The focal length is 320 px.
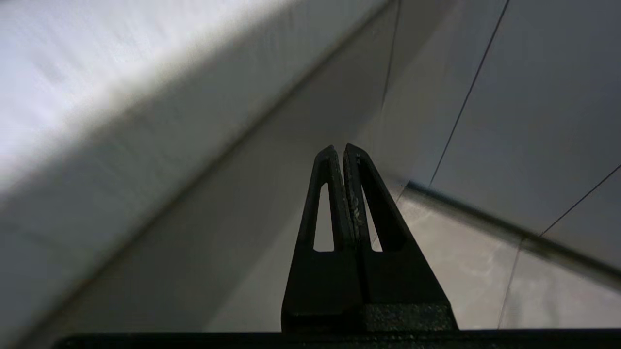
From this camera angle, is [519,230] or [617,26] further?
[519,230]

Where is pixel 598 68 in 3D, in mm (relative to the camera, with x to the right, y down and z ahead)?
(488, -186, 524)

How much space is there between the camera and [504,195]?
83.7 cm

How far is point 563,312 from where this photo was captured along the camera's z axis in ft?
2.70

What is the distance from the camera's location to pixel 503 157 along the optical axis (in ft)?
2.47

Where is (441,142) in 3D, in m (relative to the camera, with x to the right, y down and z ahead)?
(0.344, -0.094, 0.817)

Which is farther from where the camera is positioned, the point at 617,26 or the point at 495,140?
the point at 495,140

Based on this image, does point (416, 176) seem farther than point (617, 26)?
Yes

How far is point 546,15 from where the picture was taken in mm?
508

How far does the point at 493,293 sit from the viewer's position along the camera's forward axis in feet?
2.85

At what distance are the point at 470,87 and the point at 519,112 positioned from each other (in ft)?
0.37

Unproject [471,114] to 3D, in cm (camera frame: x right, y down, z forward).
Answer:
(36.8, -14.6, 70.8)

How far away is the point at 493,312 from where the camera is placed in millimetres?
839

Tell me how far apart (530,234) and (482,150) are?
397 mm

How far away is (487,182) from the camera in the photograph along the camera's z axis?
836 mm

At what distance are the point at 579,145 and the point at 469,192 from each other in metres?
0.30

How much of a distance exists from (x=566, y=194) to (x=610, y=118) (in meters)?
0.22

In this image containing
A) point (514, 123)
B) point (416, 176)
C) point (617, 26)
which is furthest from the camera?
point (416, 176)

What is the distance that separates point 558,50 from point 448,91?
0.20 meters

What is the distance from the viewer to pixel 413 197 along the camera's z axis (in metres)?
1.09

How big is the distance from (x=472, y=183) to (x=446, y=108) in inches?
10.44

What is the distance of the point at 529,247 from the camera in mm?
937

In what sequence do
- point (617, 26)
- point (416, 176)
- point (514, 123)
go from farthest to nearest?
point (416, 176) > point (514, 123) > point (617, 26)
